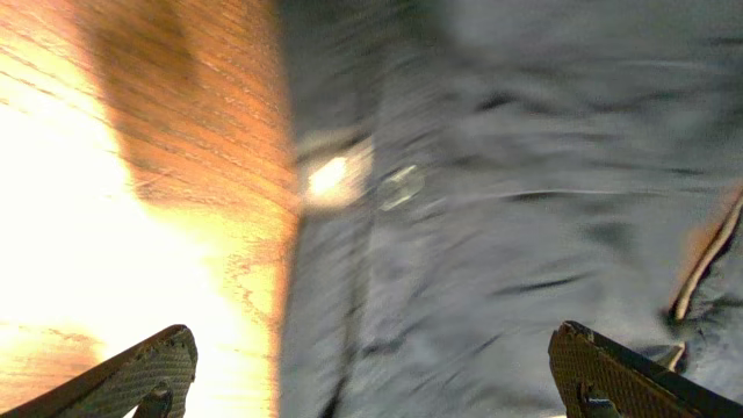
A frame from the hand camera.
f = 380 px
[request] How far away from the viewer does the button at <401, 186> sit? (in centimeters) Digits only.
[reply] 21.7
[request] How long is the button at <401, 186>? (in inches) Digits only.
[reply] 1.1
